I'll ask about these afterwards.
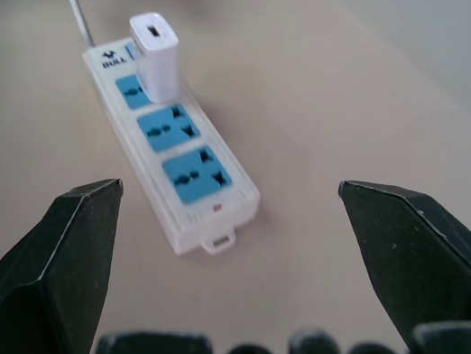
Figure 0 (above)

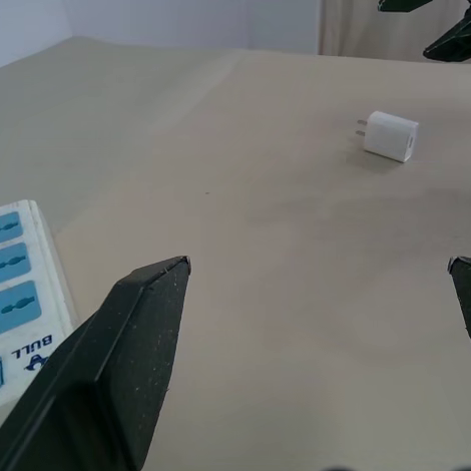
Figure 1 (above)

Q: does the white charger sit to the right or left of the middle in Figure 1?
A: right
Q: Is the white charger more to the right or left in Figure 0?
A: left
